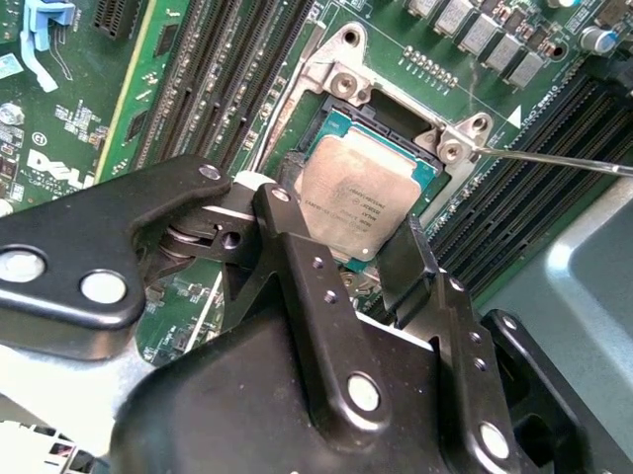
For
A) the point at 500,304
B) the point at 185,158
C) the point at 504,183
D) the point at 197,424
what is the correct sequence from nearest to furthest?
the point at 197,424 → the point at 185,158 → the point at 504,183 → the point at 500,304

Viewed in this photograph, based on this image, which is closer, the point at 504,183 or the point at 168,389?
the point at 168,389

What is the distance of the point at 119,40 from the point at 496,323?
14.9 cm

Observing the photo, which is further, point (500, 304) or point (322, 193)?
point (500, 304)

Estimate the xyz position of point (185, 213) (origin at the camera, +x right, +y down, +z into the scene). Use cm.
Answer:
(-3.3, -0.5, 9.8)

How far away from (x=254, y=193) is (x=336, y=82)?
4.7 centimetres

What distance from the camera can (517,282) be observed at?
0.178m

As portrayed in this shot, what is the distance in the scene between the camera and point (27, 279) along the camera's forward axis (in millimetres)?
55

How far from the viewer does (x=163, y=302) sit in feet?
0.617

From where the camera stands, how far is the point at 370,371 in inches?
2.64

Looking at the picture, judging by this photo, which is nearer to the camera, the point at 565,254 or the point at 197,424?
the point at 197,424

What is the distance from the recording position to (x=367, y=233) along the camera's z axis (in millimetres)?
150

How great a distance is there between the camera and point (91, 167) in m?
0.151

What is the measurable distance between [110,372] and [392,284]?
0.095m

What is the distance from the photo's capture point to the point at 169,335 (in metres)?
0.200

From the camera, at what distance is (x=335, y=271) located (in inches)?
3.46

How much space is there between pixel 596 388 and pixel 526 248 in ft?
0.198

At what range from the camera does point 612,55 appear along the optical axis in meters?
0.123

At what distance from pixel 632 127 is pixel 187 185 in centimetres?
15.5

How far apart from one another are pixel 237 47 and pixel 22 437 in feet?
0.768

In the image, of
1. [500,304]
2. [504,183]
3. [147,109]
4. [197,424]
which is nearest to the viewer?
[197,424]

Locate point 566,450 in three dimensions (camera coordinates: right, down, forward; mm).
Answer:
(57, 49, 88)

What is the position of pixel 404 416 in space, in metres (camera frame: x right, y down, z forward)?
(0.016, 0.033, 0.071)
